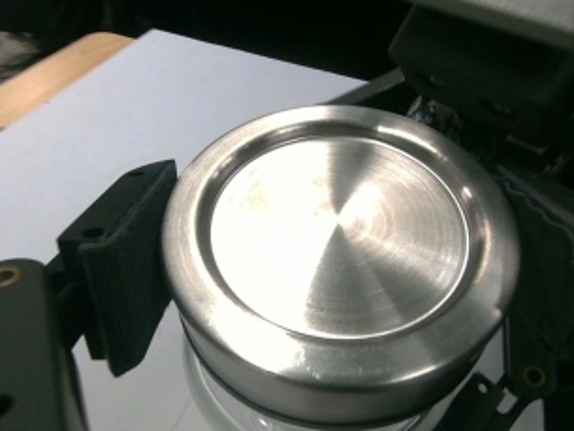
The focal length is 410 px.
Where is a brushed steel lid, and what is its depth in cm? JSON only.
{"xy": [341, 238], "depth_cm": 8.5}
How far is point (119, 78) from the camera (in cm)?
47.1
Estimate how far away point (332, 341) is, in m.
0.070
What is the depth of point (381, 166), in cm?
9.5
